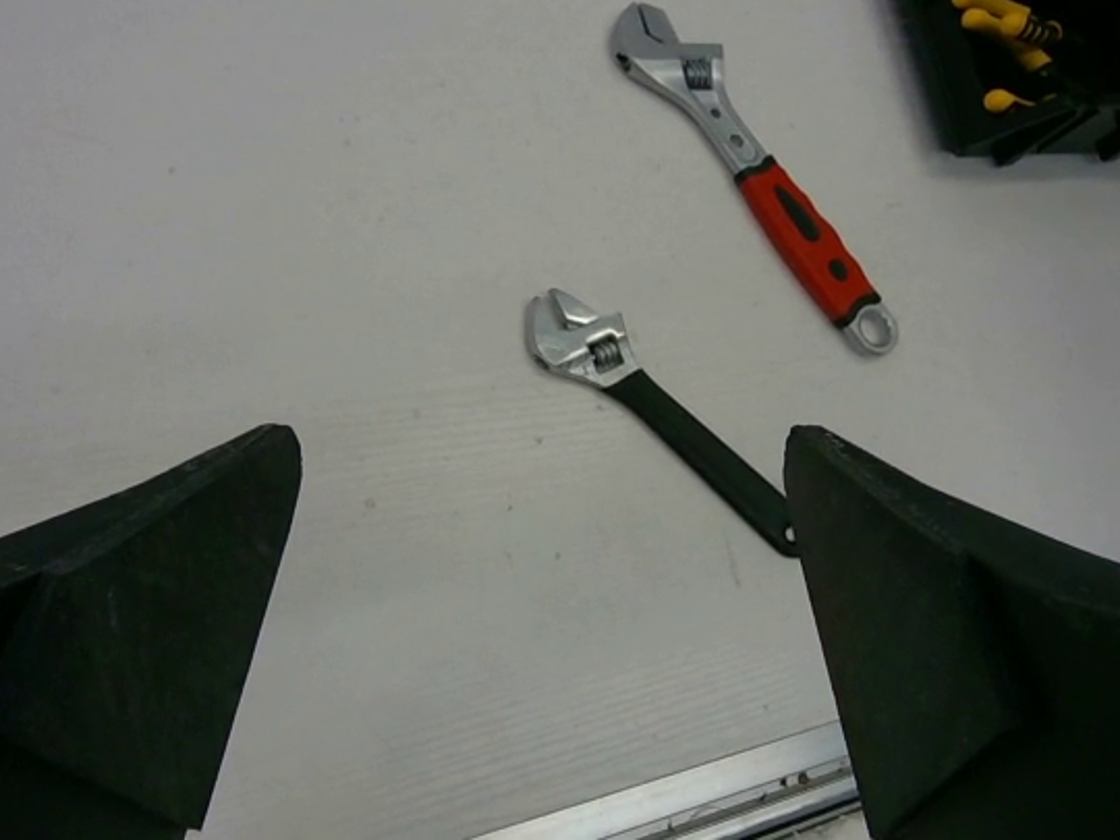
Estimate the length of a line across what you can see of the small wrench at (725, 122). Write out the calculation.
Physical span: about 24.9 cm
Opposite edges: (629, 6), (897, 331)
Span in the image = sqrt((897 - 629)^2 + (331 - 6)^2) = 421 px
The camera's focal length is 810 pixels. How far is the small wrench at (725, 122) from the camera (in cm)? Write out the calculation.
Depth = focal length * physical span / span in the image = 810 * 24.9 / 421 = 47.9 cm
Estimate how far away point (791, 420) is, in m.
0.442
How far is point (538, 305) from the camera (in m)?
0.415
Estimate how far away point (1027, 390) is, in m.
0.492
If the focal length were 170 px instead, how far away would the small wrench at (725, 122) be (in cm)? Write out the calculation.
Depth = focal length * physical span / span in the image = 170 * 24.9 / 421 = 10.1 cm
